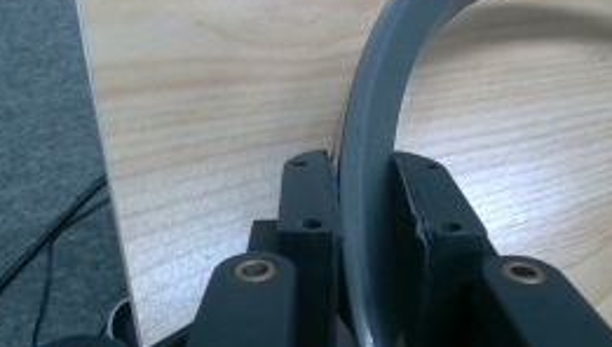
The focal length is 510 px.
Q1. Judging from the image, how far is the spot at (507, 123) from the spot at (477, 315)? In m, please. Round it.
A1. 0.11m

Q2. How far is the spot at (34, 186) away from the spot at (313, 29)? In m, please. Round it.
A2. 0.71m

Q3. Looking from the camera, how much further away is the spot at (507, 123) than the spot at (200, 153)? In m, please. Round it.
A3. 0.03m

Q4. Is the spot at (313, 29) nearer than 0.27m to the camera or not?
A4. yes

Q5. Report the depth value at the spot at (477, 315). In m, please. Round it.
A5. 0.08m

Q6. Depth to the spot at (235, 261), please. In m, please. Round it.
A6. 0.08m

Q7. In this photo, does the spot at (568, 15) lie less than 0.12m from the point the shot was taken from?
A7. no

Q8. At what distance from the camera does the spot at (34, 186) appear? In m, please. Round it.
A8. 0.76m

